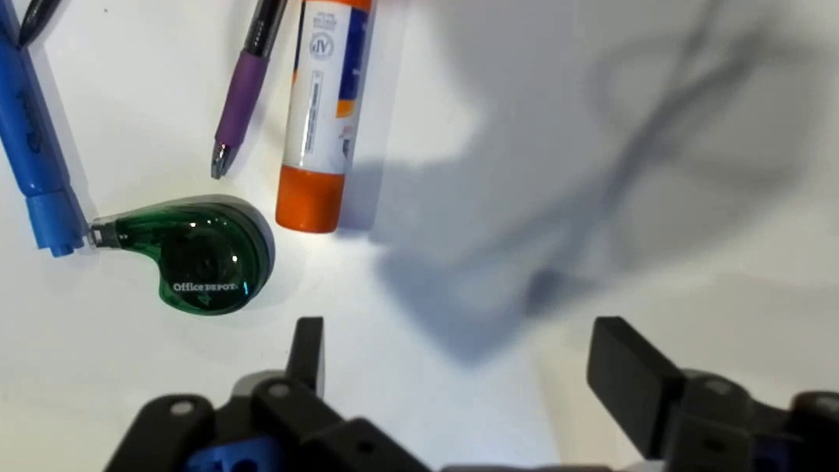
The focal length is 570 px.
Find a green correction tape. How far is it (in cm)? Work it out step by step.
Position in the image: (205, 255)
Opposite edges: (173, 200), (198, 315)
Size in pixels = √((198 − 173)² + (315 − 200)²) = 118 px
Physical size ≈ 5.4 cm
Depth = focal length × physical size / size in pixels = 570 × 5.4 / 118 = 26.1 cm
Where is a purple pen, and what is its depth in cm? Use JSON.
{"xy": [244, 96], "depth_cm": 24.7}
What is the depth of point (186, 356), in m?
0.292
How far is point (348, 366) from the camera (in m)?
0.288
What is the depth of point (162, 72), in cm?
25.6
